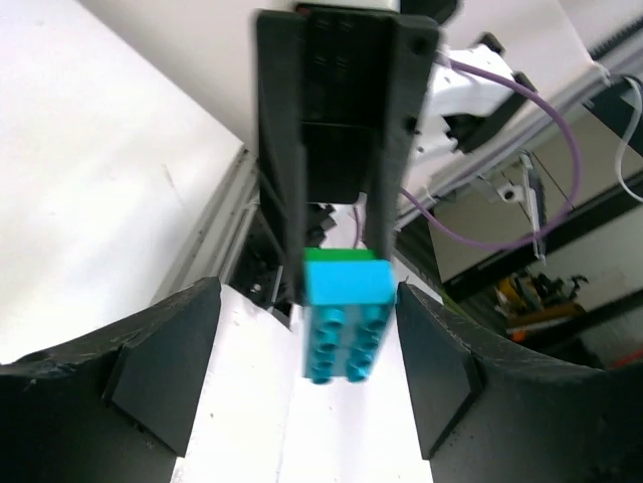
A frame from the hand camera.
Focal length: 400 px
[INFO] less depth (point [511, 84] vs point [581, 208]): point [511, 84]
[INFO] closer: point [17, 222] or point [129, 330]: point [129, 330]
[INFO] 3D distance between point [511, 84] and point [129, 330]: 0.448 m
